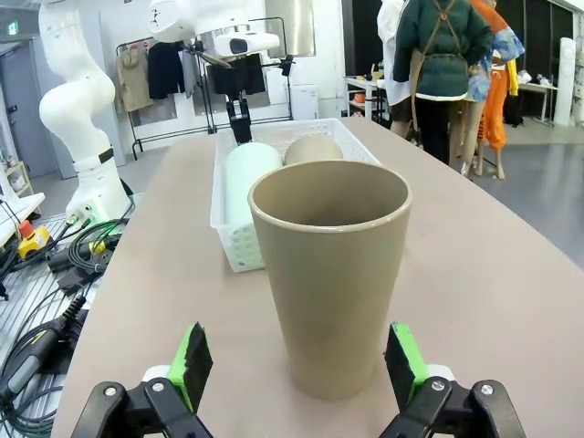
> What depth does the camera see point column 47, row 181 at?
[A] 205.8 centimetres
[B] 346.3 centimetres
[B]
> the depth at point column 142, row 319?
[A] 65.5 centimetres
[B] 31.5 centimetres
[B]
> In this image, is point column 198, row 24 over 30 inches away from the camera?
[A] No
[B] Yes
[A]
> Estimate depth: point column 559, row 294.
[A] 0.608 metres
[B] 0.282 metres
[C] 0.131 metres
[B]
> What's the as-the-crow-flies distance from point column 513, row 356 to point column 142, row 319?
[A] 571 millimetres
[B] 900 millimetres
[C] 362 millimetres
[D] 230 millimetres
[C]
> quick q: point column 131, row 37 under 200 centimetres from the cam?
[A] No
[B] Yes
[A]
